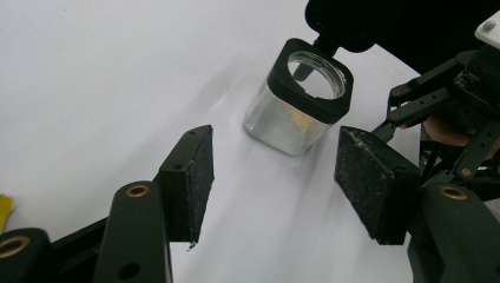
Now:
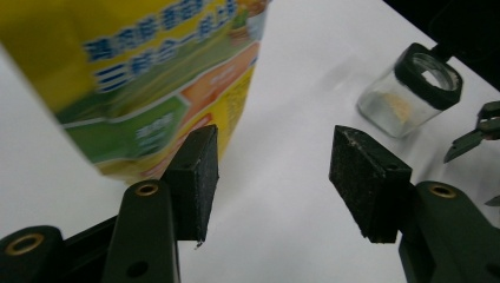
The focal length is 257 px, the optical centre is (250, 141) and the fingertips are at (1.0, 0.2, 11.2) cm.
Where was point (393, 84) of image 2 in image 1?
[275, 99]
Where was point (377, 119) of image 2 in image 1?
[271, 137]
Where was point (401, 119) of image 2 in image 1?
[302, 127]
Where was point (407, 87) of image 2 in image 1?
[289, 104]
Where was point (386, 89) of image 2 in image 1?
[271, 103]
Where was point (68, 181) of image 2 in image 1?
out of view
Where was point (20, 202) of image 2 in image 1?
out of view
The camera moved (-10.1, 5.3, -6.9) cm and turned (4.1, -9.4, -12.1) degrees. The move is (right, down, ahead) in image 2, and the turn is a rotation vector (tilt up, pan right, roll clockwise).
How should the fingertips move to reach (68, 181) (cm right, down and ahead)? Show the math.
Same point in image 1: out of view, so can't triangulate
Depth by eye ≈ 18.8 cm
Right of the camera = (x - centre x) × depth / focal length = (68 - 250) × 18.8 / 257 = -13.3 cm
Down from the camera = (y - centre y) × depth / focal length = (181 - 141) × 18.8 / 257 = 2.9 cm
From the fingertips = (right, down, depth) - fingertips = (-13.3, 2.9, 18.8) - (1.0, 0.2, 11.2) = (-14.3, 2.7, 7.6) cm
If I closed now, would that point be between the fingertips? no
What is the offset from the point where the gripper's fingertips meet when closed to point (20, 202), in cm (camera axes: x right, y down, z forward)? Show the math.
Same point in image 1: out of view, so can't triangulate
Depth by eye ≈ 17.3 cm
Right of the camera = (x - centre x) × depth / focal length = (20 - 250) × 17.3 / 257 = -15.5 cm
Down from the camera = (y - centre y) × depth / focal length = (202 - 141) × 17.3 / 257 = 4.1 cm
From the fingertips = (right, down, depth) - fingertips = (-15.5, 4.1, 17.3) - (1.0, 0.2, 11.2) = (-16.5, 3.9, 6.1) cm
If I closed now, would that point be between the fingertips? no
